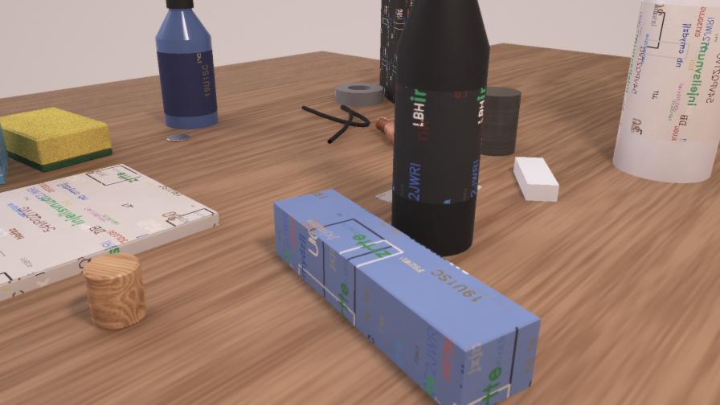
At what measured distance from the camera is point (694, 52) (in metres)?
0.504

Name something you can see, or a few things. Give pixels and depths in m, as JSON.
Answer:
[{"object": "block", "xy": [536, 179], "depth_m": 0.511}, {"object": "sponge", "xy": [54, 138], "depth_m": 0.559}, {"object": "cylinder", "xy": [115, 290], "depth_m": 0.319}]

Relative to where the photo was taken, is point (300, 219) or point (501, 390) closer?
point (501, 390)

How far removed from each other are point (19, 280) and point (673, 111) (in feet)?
1.733

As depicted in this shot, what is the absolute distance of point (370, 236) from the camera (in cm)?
34.9

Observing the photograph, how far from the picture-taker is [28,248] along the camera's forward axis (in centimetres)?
39.5

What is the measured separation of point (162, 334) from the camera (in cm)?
32.5

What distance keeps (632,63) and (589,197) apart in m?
0.142

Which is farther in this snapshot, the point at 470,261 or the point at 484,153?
the point at 484,153

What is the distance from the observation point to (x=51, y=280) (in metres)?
0.373

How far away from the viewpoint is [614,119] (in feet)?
2.490

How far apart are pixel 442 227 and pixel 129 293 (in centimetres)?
20.0

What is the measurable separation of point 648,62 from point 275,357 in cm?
42.9

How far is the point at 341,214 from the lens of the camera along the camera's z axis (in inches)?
14.86

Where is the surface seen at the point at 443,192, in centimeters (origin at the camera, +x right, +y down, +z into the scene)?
(5.5, -0.7, 39.2)

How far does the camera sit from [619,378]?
0.294 metres

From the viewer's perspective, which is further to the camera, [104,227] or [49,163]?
[49,163]

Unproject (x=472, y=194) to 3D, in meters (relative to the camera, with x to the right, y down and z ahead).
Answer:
(0.076, -0.005, 0.404)
